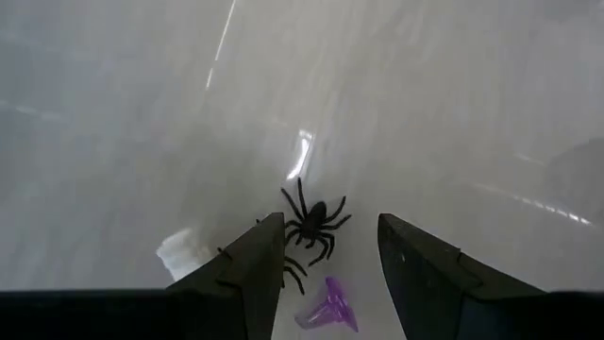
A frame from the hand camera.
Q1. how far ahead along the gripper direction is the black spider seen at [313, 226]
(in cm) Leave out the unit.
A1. 1.6

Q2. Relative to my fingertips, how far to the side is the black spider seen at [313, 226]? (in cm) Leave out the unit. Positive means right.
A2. -0.6

